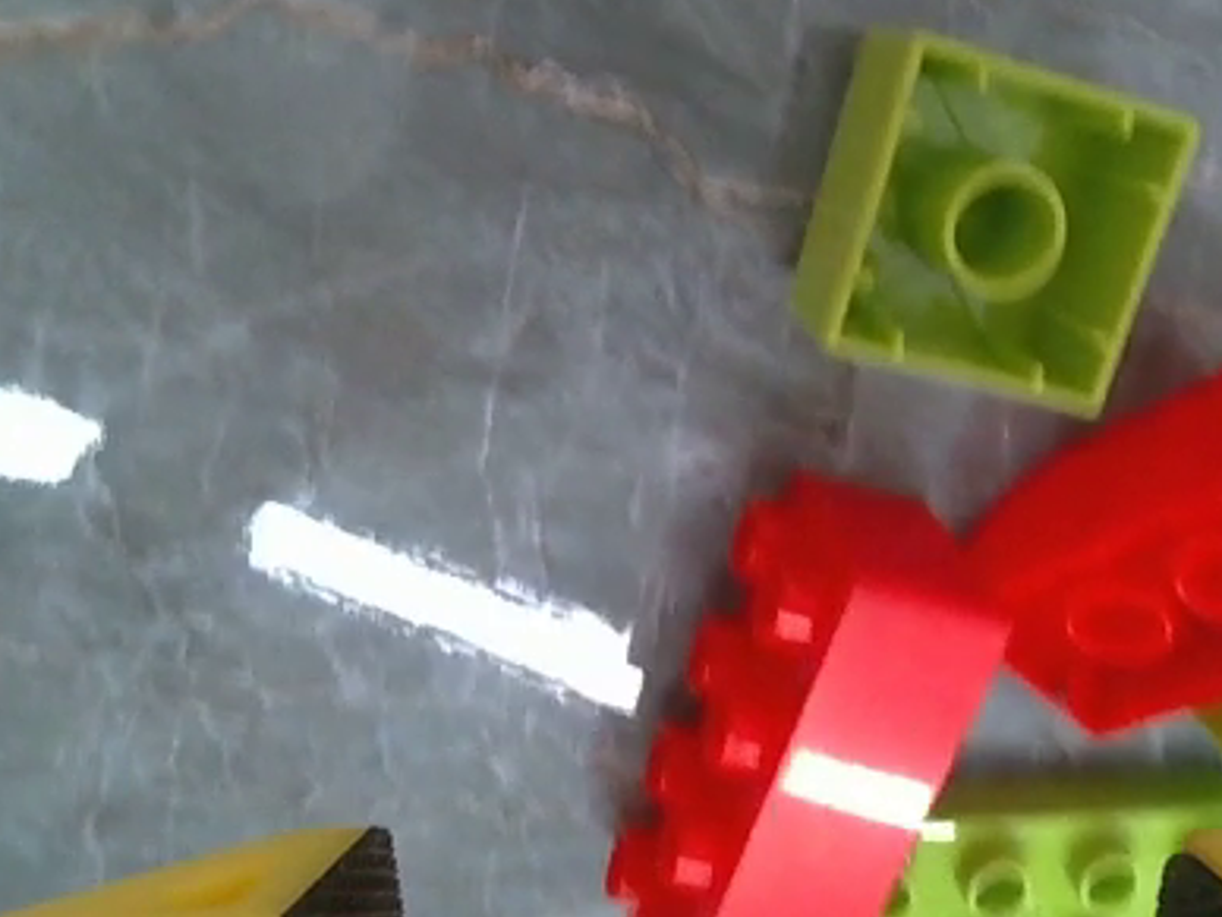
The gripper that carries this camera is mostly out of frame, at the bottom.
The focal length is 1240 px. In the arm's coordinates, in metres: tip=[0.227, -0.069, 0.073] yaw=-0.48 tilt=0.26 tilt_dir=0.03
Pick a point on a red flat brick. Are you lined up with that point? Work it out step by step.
Red flat brick: pixel (795, 789)
Spot straight below the gripper: (664, 546)
Error right in the picture ≈ 0.009 m
Error up in the picture ≈ -0.016 m
Picture right, in the arm's axes = (cos(yaw), sin(yaw)) = (cos(-0.48), sin(-0.48)) = (0.887, -0.462)
Picture up, in the arm's axes = (-sin(yaw), cos(yaw)) = (0.462, 0.887)
Move = error right · picture right + error up · picture up = 0.009 · (0.887, -0.462) + (-0.016) · (0.462, 0.887) = (0.001, -0.018) m
New position = tip + move = (0.227, -0.069) + (0.001, -0.018) = (0.228, -0.087) m
Distance to move = √(0.001² + (-0.018)²) = 0.018 m
Lined up (within 0.02 m)? 0.018 < 0.02, so yes
